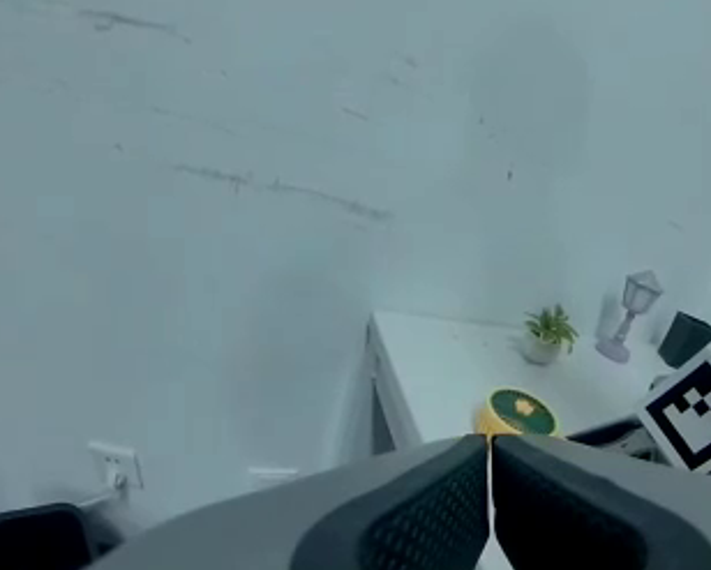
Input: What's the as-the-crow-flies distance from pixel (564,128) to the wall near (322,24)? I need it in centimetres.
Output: 38.1
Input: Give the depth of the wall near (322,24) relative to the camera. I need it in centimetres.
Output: 36.9
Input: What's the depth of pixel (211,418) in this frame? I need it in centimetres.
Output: 56.2
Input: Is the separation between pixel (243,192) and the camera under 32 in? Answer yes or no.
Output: Yes.
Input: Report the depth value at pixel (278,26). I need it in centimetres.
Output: 36.5
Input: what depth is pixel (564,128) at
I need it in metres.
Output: 0.444
